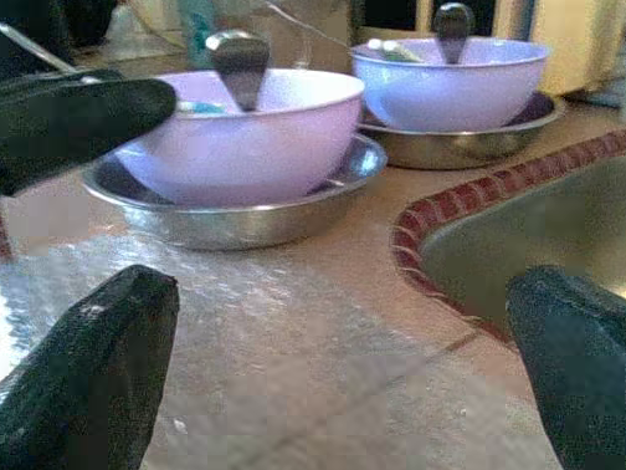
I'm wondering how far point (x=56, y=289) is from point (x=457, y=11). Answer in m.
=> 0.243 metres
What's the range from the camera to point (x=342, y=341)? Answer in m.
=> 0.184 metres
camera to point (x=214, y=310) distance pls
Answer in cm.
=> 20.6 centimetres
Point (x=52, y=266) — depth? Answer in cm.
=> 24.5 centimetres
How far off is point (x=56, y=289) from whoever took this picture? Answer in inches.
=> 8.9 inches
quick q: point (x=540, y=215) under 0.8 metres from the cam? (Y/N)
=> Y
